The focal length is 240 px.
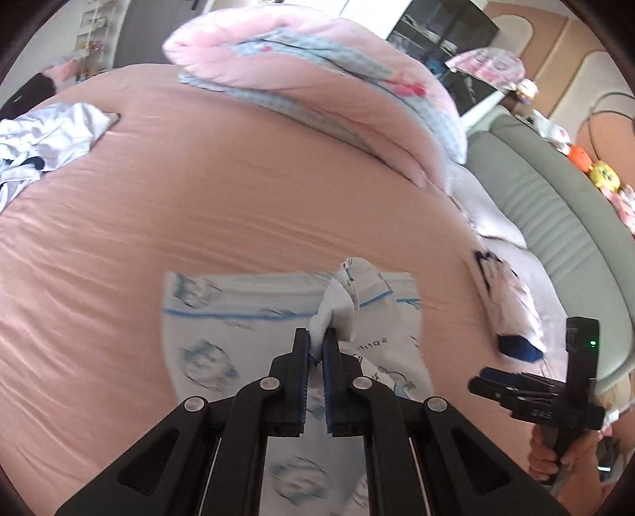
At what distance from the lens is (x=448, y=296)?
0.366 m

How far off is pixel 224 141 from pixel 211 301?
0.322m

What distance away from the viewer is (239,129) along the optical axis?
1.404 feet

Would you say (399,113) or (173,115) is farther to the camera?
(399,113)

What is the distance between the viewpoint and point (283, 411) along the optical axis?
2.59 inches

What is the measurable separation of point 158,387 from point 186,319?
0.207 feet

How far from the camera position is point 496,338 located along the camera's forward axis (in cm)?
35.9

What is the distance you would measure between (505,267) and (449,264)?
0.132 metres

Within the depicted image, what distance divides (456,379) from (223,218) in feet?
1.179

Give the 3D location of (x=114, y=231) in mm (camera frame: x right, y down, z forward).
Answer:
(-211, -41, 193)

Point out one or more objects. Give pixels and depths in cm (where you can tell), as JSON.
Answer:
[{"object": "folded pink quilt", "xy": [318, 68], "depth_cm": 44.1}, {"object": "grey-green padded headboard", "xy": [556, 206]}]

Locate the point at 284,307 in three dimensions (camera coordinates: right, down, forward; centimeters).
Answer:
(-2.8, 3.5, 23.0)

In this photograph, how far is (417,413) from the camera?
65mm

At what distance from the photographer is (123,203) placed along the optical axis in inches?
8.53

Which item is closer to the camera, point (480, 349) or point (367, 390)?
point (367, 390)

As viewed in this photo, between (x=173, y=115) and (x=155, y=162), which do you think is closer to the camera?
(x=155, y=162)

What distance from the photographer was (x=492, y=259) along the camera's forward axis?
0.409 m

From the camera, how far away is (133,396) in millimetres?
125
